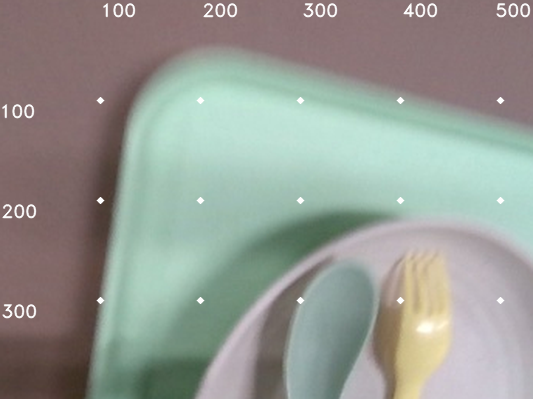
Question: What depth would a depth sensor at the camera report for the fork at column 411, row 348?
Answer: 24.6 centimetres

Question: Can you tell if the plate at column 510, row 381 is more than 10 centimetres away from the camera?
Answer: yes

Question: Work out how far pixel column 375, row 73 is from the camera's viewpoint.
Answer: 25.8 centimetres

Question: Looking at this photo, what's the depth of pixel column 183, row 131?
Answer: 22.1 centimetres

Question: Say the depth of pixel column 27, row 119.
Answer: 20.4 centimetres

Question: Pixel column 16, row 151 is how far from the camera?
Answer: 20.3 centimetres

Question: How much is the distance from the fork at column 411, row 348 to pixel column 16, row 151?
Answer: 17.0 centimetres

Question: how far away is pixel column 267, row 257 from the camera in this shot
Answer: 23.9 centimetres

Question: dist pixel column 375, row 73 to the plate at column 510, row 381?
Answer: 15.9 centimetres

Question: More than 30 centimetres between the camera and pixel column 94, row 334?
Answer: no

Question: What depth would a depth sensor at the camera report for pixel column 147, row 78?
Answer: 21.9 centimetres

